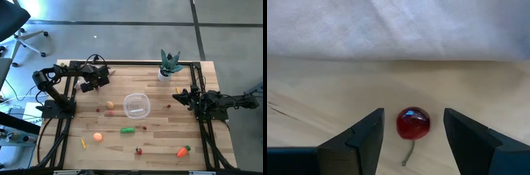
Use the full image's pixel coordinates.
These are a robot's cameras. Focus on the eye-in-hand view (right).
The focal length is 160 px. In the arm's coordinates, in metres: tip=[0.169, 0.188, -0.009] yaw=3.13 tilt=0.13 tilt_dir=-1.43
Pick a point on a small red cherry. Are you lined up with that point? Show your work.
Small red cherry: pixel (412, 123)
Spot straight below the gripper: (417, 116)
Gap right in the picture ≈ -0.004 m
Gap up in the picture ≈ -0.002 m
Picture right, in the arm's axes = (cos(yaw), sin(yaw)) = (cos(3.13), sin(3.13)) = (-1.000, 0.012)
Picture up, in the arm's axes = (-sin(yaw), cos(yaw)) = (-0.012, -1.000)
Move = gap right × picture right + gap up × picture up = -0.004 × (-1.000, 0.012) + (-0.002) × (-0.012, -1.000) = (0.004, 0.002) m
Target = tip + move = (0.169, 0.188) + (0.004, 0.002) = (0.173, 0.190) m
Length of the move = √(0.004² + 0.002²) = 0.004 m
Lined up (within 0.02 m)? 0.004 < 0.02, so yes
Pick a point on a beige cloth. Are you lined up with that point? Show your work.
Beige cloth: pixel (402, 26)
Spot straight below the gripper: (417, 116)
Gap right in the picture ≈ -0.011 m
Gap up in the picture ≈ 0.058 m
Picture right, in the arm's axes = (cos(yaw), sin(yaw)) = (cos(3.13), sin(3.13)) = (-1.000, 0.012)
Picture up, in the arm's axes = (-sin(yaw), cos(yaw)) = (-0.012, -1.000)
Move = gap right × picture right + gap up × picture up = -0.011 × (-1.000, 0.012) + 0.058 × (-0.012, -1.000) = (0.010, -0.058) m
Target = tip + move = (0.169, 0.188) + (0.010, -0.058) = (0.179, 0.130) m
Length of the move = √(0.010² + (-0.058)²) = 0.059 m
Lined up (within 0.02 m)? 0.059 ≥ 0.02, so no
